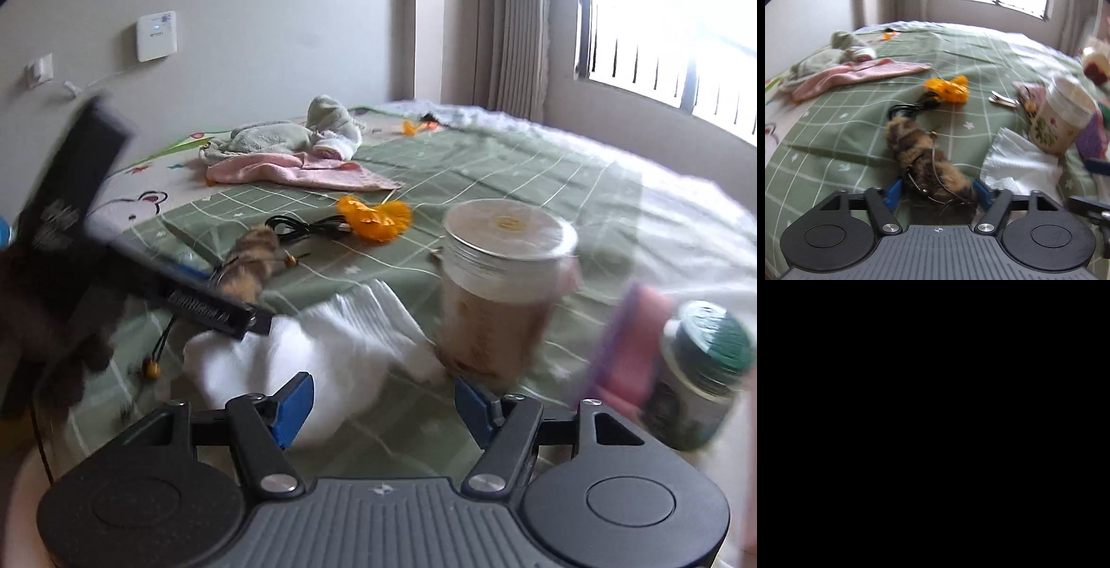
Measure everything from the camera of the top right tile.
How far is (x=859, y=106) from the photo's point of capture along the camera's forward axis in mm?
241

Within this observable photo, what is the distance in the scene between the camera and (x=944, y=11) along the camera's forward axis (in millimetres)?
1503

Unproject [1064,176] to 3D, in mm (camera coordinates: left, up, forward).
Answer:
(-177, -48, 171)

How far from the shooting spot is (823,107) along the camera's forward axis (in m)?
0.25

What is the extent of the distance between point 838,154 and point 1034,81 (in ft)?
1.44

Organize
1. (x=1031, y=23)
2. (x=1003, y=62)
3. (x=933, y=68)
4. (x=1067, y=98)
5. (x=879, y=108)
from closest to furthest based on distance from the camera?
(x=1067, y=98) → (x=879, y=108) → (x=933, y=68) → (x=1003, y=62) → (x=1031, y=23)

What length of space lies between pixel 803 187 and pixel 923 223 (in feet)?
0.49

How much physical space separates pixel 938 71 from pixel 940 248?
337mm

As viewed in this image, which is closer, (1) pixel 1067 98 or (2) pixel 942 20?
(1) pixel 1067 98

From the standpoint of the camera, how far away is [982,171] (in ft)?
0.57

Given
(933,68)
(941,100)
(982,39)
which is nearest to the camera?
(941,100)

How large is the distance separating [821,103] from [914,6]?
192.9 cm

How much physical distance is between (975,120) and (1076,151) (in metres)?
0.20

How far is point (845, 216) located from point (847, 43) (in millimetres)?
597

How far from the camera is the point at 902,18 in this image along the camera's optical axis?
5.050ft

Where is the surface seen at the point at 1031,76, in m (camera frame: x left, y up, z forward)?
(-0.251, 0.175, 0.356)

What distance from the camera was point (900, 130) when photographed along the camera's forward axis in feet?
0.56

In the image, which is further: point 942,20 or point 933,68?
point 942,20

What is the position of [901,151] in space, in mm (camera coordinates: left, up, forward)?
(37, -9, 158)

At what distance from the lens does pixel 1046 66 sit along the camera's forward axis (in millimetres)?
487

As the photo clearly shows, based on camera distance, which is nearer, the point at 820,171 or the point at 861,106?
the point at 820,171

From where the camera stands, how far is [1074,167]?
187 millimetres

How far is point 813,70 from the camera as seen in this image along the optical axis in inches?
11.54
